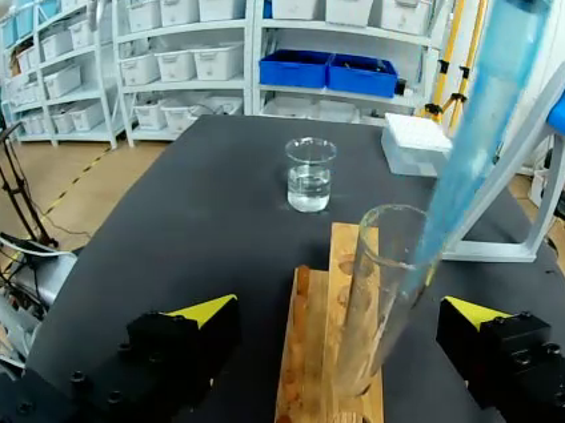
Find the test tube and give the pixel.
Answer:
(376, 290)

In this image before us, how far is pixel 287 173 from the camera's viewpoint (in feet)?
1.501

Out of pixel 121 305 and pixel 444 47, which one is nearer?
pixel 121 305

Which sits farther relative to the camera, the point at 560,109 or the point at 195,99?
the point at 195,99

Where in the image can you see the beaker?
(311, 173)

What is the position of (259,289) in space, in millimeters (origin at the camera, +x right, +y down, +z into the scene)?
(-27, 82, 290)

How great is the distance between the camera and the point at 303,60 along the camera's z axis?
1945 mm

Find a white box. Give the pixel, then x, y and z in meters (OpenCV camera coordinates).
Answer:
[423,141], at (0.230, -0.118, 0.415)

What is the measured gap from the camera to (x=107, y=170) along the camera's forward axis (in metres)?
1.935

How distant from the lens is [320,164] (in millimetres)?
330

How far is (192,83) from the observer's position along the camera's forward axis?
1.778 meters

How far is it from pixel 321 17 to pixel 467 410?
72.69 inches

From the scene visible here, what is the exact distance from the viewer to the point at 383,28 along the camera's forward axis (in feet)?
4.237

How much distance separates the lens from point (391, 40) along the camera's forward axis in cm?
173.6

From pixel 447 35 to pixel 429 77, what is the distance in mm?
609

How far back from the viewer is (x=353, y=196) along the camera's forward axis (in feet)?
1.337

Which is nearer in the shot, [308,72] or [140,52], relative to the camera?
[308,72]

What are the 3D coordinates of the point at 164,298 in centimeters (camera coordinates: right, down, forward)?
(-13.2, 9.4, 27.9)

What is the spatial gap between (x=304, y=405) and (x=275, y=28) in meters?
2.241

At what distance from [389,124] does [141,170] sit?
1.914 m
